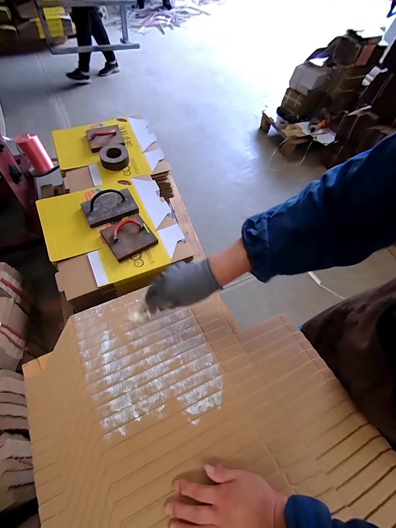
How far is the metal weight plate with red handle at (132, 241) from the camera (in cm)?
97.0
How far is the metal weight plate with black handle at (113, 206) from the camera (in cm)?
101.4
